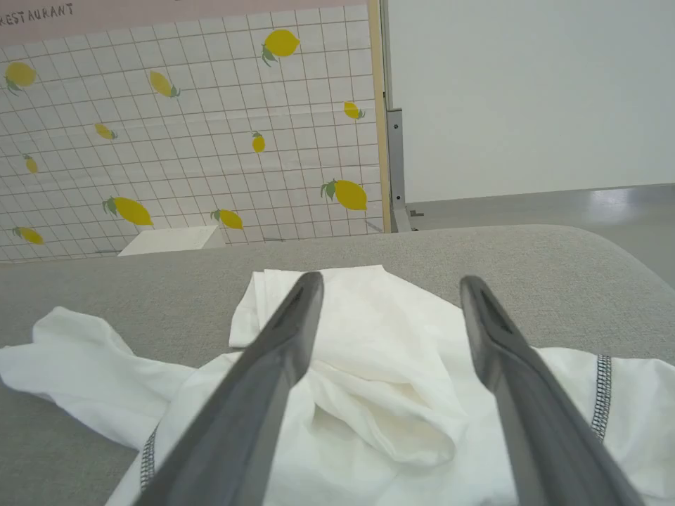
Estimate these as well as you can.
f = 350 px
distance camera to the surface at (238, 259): 0.421 meters
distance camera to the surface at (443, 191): 1.067 meters
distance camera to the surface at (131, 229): 1.025 meters
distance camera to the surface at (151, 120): 0.845 meters
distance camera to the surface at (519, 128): 0.936 meters
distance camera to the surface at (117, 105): 0.832 meters
